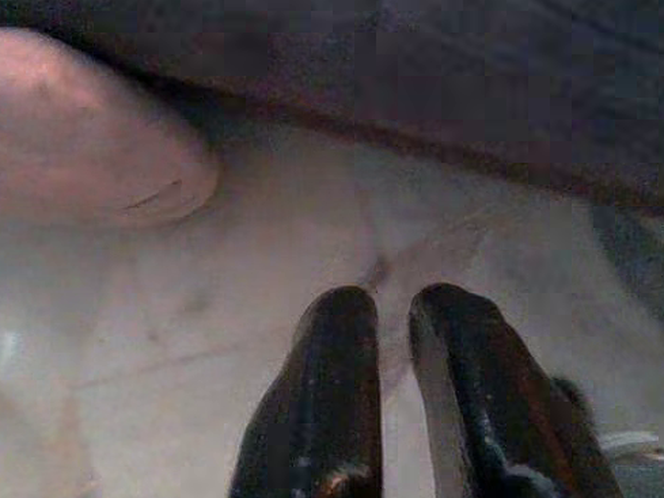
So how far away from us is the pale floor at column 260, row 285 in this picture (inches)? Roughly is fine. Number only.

26

